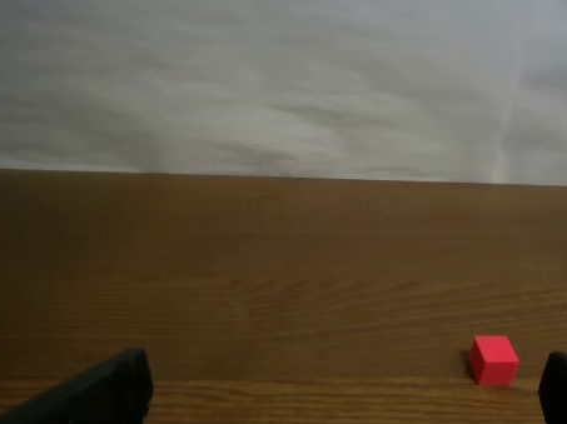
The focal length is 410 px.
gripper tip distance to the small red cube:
0.240 m
